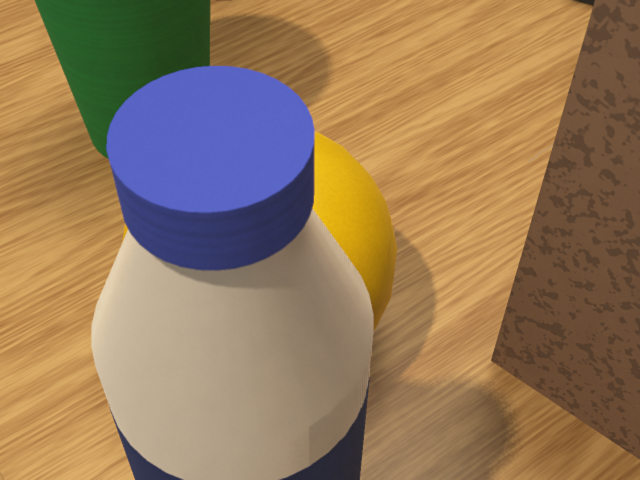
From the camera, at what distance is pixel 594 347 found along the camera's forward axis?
25.3cm

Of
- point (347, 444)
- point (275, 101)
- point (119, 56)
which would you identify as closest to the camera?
point (275, 101)

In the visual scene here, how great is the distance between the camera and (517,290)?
0.260 meters

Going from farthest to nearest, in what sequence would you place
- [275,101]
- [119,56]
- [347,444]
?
[119,56] > [347,444] > [275,101]

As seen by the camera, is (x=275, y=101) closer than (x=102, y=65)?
Yes

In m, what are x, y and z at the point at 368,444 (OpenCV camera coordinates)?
(0.014, 0.061, 0.273)

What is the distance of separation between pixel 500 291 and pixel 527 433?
0.053 meters

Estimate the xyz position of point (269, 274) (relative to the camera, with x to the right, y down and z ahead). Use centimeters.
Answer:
(-0.8, 0.5, 14.0)

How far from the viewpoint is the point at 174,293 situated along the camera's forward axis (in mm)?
140

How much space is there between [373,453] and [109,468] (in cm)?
7.8

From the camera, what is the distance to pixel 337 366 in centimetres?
15.7

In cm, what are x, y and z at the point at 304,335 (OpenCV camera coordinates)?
(-0.3, 1.6, 14.9)

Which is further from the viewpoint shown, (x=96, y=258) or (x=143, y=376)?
(x=96, y=258)

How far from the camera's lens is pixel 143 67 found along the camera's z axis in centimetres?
30.1

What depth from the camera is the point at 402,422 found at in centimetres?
27.8

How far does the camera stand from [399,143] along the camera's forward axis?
35.3 centimetres

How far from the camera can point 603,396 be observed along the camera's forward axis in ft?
0.865

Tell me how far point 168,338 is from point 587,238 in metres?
0.124

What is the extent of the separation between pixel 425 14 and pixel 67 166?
16.9cm

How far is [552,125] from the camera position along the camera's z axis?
0.359 m

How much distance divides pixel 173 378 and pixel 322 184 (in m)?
0.105

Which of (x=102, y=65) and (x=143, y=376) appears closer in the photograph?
(x=143, y=376)
